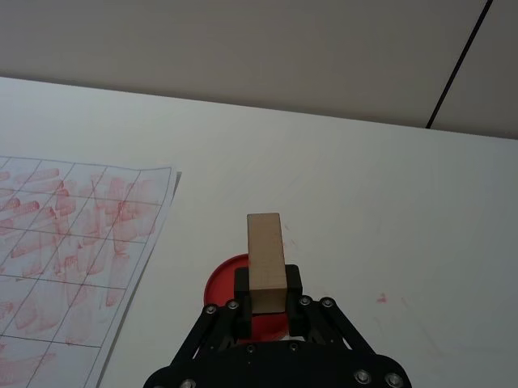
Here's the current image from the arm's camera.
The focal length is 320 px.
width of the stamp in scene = 18 mm
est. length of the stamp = 52 mm
